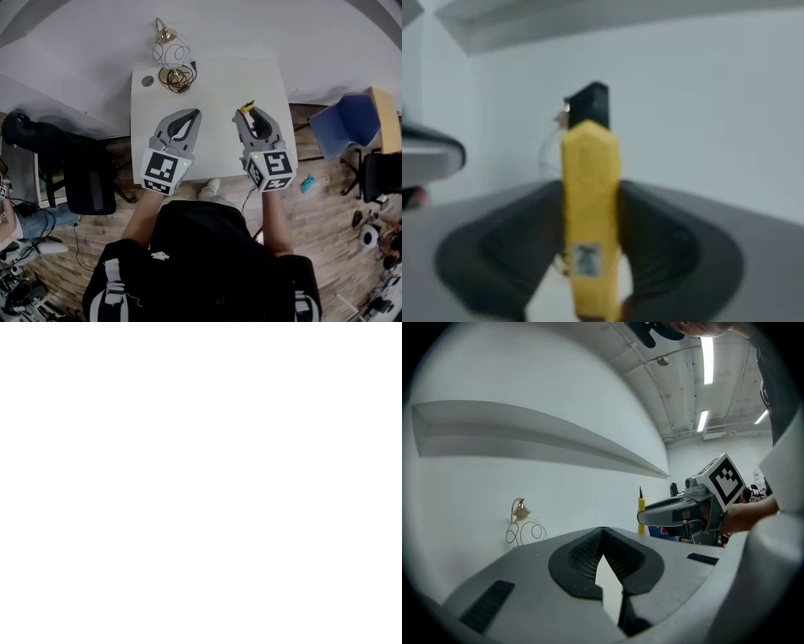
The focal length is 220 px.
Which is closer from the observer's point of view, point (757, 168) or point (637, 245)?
point (637, 245)

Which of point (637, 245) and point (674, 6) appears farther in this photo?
point (674, 6)

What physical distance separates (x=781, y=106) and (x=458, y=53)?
1.048 m

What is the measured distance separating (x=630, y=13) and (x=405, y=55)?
0.910 metres

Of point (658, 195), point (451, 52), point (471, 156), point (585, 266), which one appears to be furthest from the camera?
point (471, 156)

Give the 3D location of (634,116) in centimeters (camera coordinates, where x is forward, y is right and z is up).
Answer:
(53.5, 8.0, 10.8)

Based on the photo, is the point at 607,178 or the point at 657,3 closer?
the point at 607,178

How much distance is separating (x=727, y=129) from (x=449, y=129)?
35.49 inches

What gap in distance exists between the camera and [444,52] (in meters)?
0.610

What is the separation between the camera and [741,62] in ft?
1.322

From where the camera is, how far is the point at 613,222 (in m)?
0.124

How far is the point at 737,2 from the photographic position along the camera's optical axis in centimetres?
35.5

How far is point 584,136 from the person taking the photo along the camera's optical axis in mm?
108

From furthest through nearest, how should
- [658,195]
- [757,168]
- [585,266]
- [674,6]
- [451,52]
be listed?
1. [451,52]
2. [757,168]
3. [674,6]
4. [585,266]
5. [658,195]

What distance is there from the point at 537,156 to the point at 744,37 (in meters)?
0.669

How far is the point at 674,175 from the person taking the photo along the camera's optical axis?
546mm

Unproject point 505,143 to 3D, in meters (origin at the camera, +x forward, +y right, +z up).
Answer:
(0.743, -0.346, 0.046)

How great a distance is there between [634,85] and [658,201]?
46.0 centimetres

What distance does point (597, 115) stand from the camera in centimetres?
10.9

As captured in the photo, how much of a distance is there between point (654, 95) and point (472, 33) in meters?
0.751

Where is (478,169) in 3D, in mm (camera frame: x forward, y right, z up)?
(856, -513, -63)

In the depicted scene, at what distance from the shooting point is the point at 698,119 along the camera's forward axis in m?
0.481

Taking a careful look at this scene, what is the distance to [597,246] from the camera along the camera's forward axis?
12.9 cm
